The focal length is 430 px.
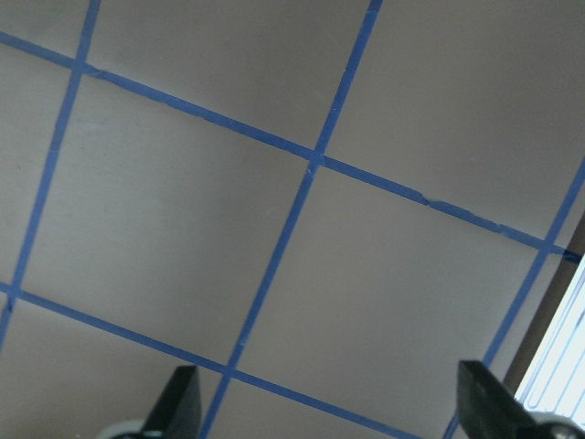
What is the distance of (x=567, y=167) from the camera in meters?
0.396

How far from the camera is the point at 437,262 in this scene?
1.367 ft

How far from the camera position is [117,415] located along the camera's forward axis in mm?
461

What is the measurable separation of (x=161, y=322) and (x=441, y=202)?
305 millimetres

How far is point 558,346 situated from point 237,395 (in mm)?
333

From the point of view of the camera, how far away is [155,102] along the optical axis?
1.308 feet

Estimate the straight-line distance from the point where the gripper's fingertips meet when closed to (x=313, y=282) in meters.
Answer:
0.265

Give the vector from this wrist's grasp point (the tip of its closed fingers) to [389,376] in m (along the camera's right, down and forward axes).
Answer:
(0.087, 0.105, 0.280)

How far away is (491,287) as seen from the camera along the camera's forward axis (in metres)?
0.419

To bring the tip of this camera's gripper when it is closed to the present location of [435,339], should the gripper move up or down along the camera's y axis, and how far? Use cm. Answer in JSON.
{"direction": "down", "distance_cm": 6.4}

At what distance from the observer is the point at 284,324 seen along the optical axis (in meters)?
0.434

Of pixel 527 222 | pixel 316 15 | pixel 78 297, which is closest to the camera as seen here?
pixel 316 15

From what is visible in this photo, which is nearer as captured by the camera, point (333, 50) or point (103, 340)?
point (333, 50)

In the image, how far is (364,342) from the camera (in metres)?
0.434

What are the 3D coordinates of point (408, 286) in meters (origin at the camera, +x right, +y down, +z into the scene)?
(0.113, 0.067, 0.422)

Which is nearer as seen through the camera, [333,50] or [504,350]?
[333,50]

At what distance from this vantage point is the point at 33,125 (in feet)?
1.334

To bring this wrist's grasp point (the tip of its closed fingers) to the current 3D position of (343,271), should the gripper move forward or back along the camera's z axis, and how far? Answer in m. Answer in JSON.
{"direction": "forward", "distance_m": 0.261}

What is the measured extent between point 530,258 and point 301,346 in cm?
24.2

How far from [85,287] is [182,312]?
102 millimetres

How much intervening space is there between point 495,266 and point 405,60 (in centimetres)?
21.5

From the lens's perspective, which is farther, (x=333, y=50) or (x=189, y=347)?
(x=189, y=347)

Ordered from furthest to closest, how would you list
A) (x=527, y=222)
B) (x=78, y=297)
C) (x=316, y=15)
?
(x=78, y=297) → (x=527, y=222) → (x=316, y=15)

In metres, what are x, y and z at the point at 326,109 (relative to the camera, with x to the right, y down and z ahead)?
(0.030, -0.102, 0.394)

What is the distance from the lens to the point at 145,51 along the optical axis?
39.0cm

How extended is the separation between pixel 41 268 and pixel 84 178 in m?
0.106

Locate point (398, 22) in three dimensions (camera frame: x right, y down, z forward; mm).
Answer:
(92, -176, 378)
